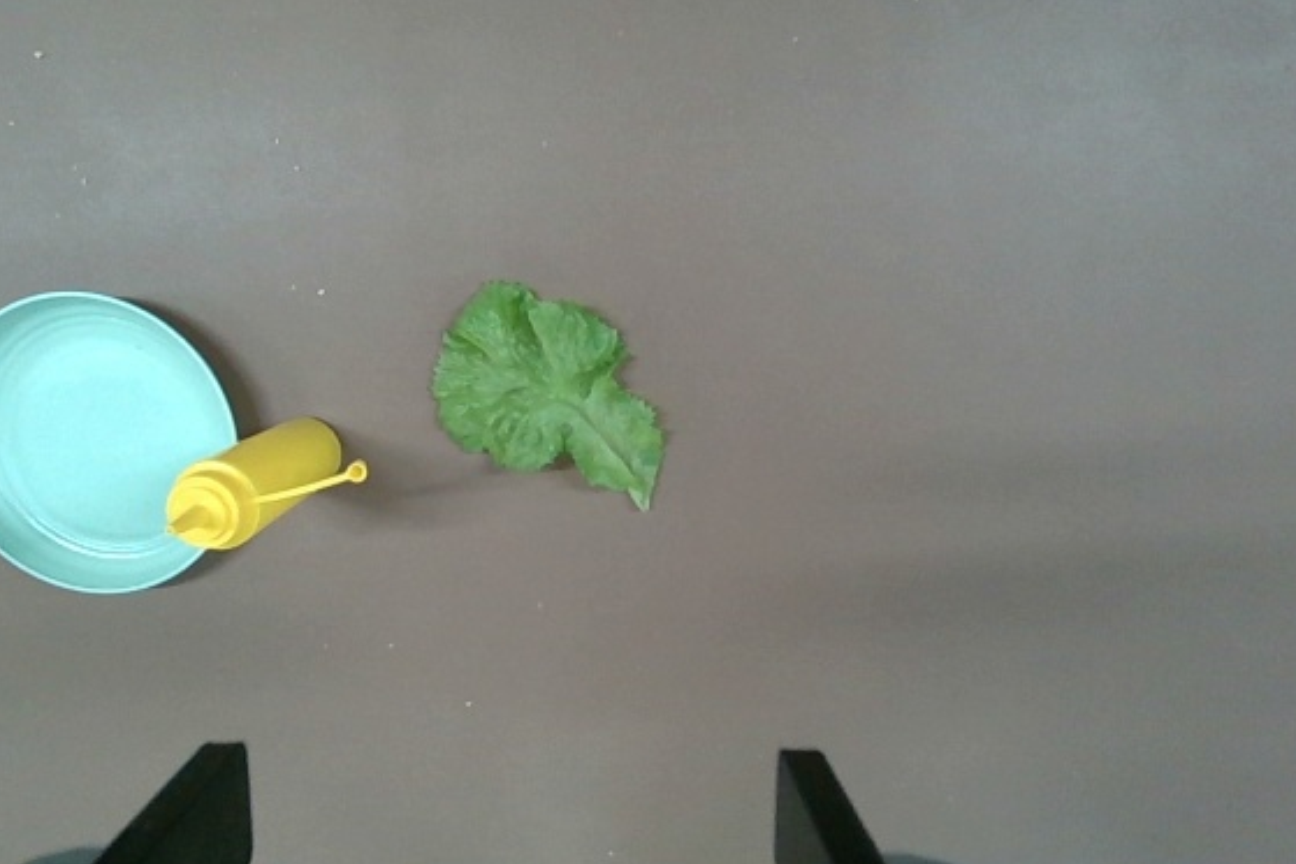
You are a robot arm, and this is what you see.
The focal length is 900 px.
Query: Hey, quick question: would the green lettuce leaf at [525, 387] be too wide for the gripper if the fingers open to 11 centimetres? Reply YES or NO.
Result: YES
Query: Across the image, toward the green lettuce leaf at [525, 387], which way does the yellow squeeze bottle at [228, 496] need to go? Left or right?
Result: Right
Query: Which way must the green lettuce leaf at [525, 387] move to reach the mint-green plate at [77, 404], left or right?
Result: Left
